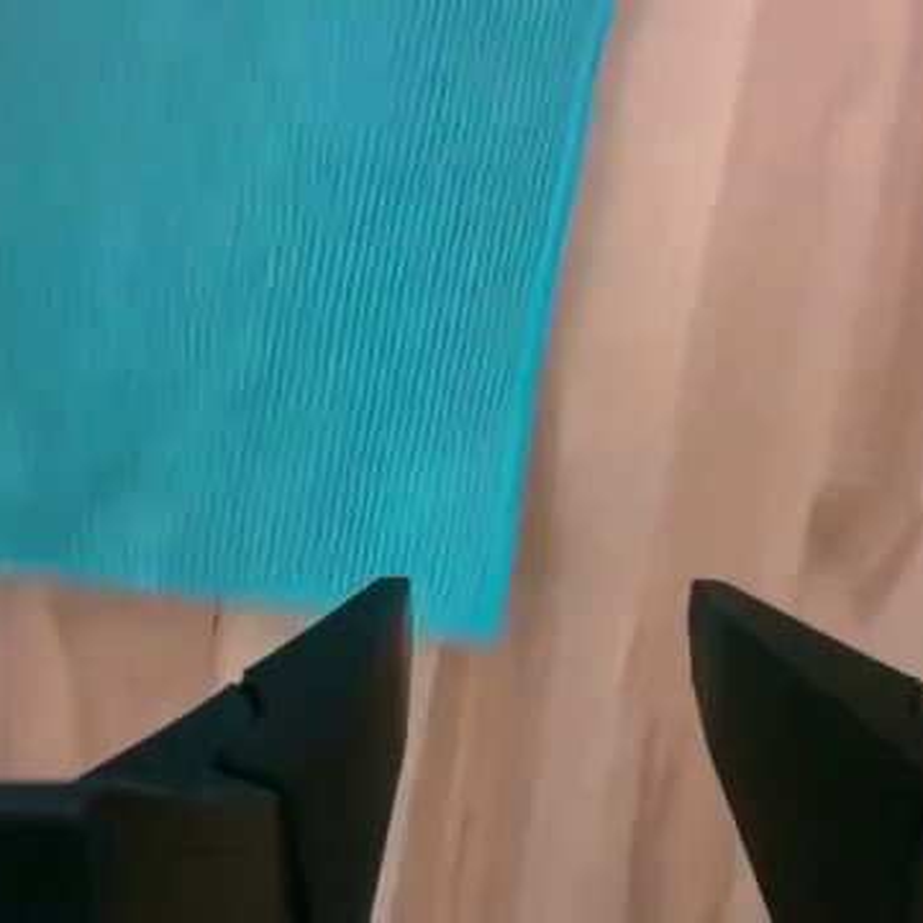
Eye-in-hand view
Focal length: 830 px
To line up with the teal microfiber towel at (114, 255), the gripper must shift left.
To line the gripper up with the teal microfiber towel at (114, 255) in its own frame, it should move 2.9 inches left and 1.6 inches up.
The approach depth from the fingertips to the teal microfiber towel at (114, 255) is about 2.1 inches.
